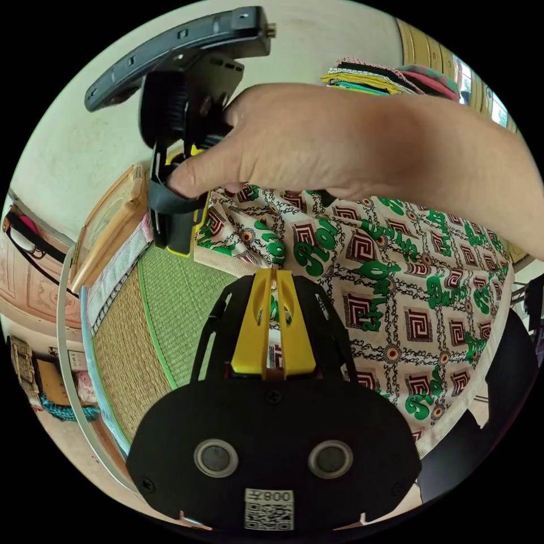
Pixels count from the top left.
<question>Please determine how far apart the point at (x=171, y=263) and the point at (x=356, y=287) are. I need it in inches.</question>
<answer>13.8 inches</answer>
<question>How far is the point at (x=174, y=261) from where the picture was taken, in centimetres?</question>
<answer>29.5 centimetres</answer>
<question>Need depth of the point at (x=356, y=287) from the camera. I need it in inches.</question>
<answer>8.4 inches</answer>
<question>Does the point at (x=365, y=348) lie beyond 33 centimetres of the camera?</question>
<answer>no</answer>
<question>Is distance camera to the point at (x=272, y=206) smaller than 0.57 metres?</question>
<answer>yes</answer>
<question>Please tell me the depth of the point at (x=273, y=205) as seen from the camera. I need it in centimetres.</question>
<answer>28.3 centimetres</answer>
